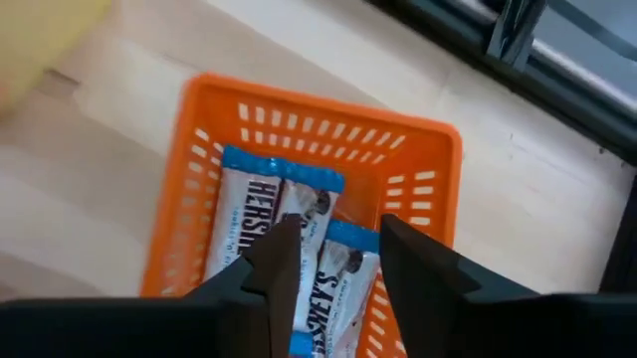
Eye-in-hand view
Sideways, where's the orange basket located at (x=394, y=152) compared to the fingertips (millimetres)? Right: 27 mm.
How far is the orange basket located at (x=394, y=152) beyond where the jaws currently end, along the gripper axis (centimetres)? About 5.4 cm.
